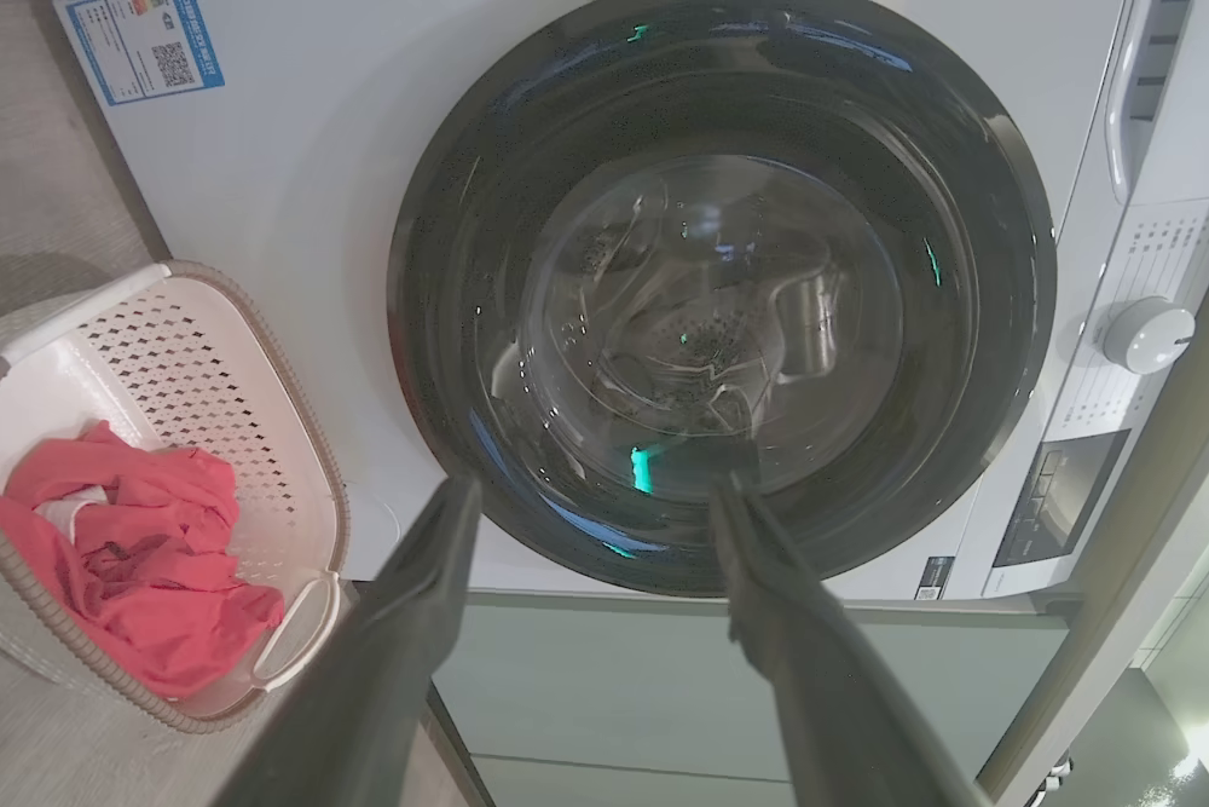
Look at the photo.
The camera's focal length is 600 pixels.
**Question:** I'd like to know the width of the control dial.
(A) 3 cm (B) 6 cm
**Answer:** (B)

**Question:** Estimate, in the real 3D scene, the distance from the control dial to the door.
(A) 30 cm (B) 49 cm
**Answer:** (B)

